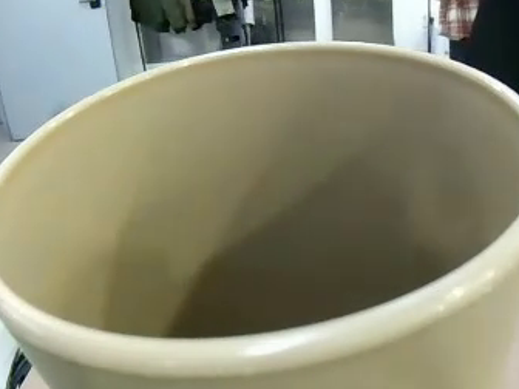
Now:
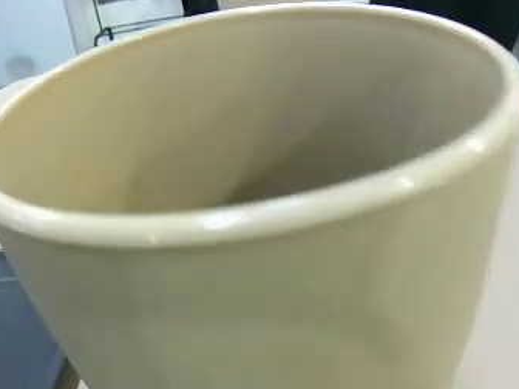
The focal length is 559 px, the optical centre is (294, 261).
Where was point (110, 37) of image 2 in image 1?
hidden
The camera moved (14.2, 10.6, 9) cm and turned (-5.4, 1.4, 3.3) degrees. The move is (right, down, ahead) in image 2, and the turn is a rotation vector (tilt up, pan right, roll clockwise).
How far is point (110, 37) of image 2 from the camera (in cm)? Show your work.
Match in image 1: hidden, so can't triangulate
Depth by eye ≈ 362.8 cm
